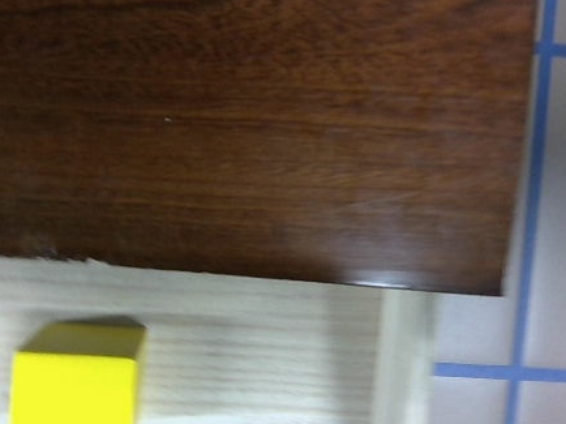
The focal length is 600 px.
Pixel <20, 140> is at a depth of 20.5 cm.
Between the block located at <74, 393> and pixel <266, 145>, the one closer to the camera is pixel <266, 145>.
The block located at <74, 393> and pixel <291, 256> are 11.7 cm apart.
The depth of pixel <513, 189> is 22.7 cm.
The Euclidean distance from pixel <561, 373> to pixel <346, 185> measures 33.6 cm.
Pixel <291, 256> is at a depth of 21.7 cm.
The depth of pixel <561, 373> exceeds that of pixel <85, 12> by 25.4 cm.
